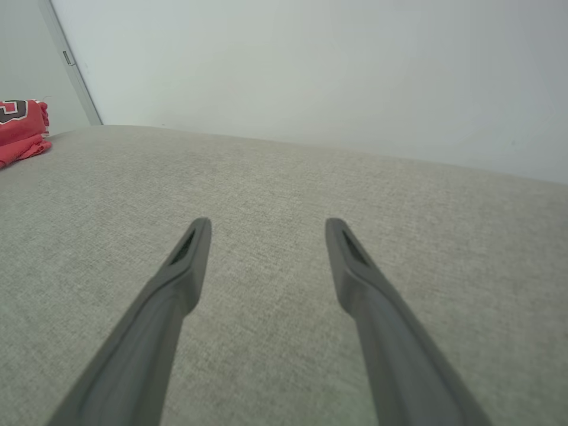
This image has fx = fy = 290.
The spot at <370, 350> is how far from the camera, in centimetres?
7.2 cm.
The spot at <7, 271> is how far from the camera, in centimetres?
16.9 cm.
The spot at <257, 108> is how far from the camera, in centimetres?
53.0 cm.
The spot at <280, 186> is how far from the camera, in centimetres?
23.6 cm.
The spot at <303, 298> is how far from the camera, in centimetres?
14.2 cm.
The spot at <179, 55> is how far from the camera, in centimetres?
55.1 cm.
